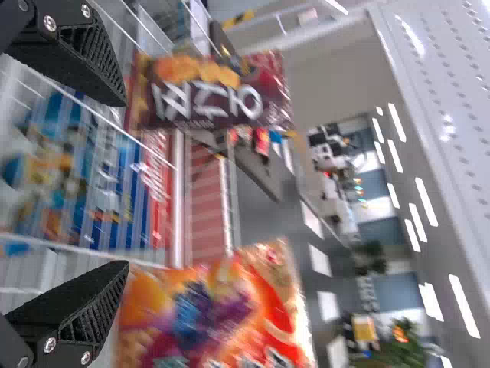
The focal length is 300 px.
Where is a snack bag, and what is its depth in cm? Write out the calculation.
Pixel: (179, 91)
Endpoints: (132, 94), (288, 90)
Apparent span = sqrt((288 - 132)^2 + (94 - 90)^2) = 156 px
True span: about 23.7 cm
Distance = focal length * true span / apparent span = 300 * 23.7 / 156 = 45.6 cm
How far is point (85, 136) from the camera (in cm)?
42.7
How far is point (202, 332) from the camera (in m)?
0.287
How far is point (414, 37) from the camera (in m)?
0.402
